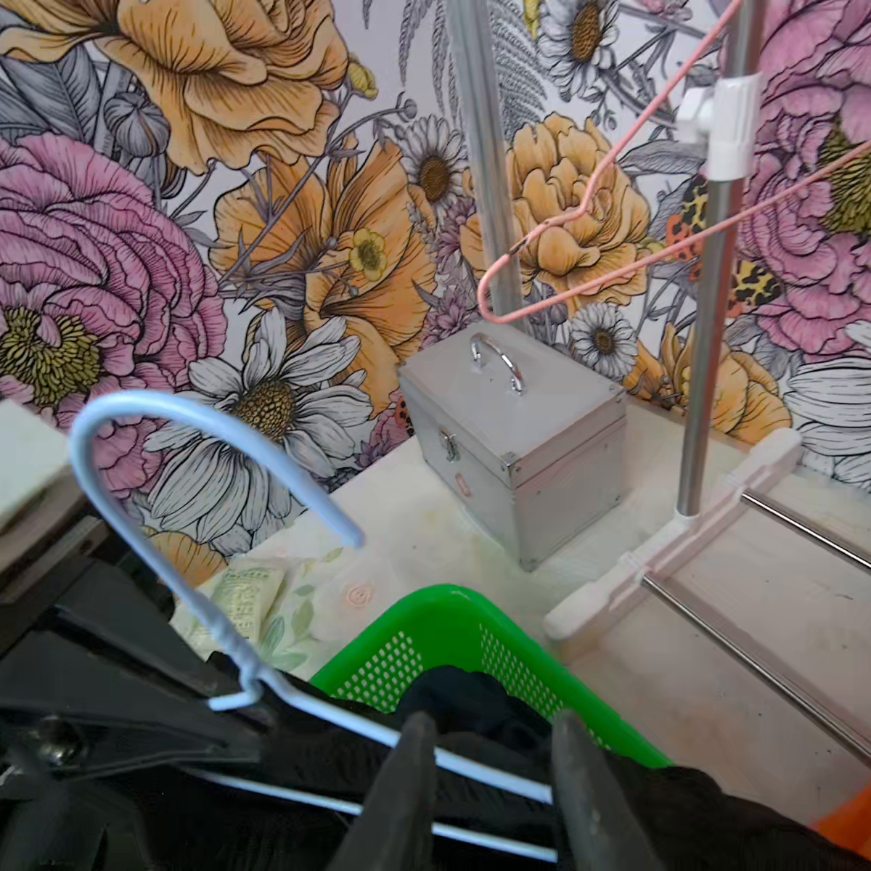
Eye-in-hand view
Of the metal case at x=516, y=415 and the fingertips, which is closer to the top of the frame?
The metal case at x=516, y=415
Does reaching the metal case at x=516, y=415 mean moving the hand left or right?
Right
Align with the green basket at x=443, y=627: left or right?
Left
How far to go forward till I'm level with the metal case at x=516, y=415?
About 16.1 inches
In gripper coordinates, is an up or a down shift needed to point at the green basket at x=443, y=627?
Down
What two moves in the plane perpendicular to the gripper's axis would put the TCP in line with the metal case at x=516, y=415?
0.8 inches to the right; 4.1 inches down
